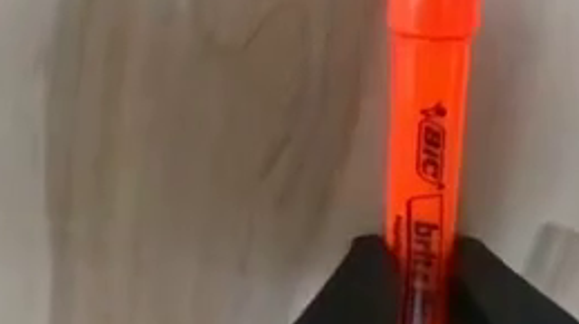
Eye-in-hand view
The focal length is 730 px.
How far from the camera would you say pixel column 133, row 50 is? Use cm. about 10.1 cm
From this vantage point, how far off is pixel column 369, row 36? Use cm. about 9.9 cm
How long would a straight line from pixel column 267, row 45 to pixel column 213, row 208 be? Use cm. about 2.6 cm
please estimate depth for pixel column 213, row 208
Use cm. about 11.0 cm
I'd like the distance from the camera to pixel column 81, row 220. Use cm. about 11.2 cm
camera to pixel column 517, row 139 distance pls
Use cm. about 10.3 cm
